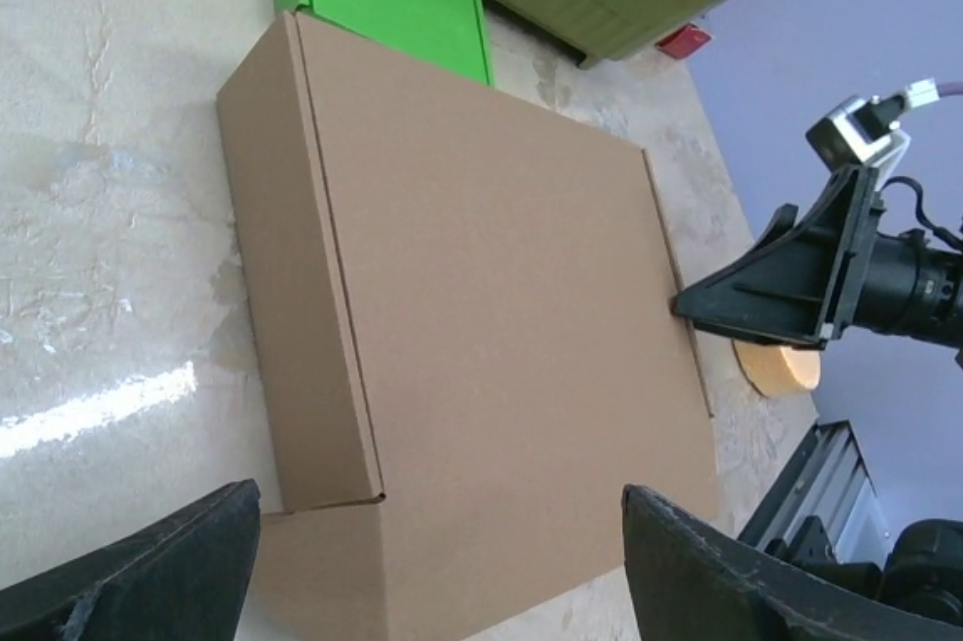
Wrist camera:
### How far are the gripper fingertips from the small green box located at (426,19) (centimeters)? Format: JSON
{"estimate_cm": 30.8}

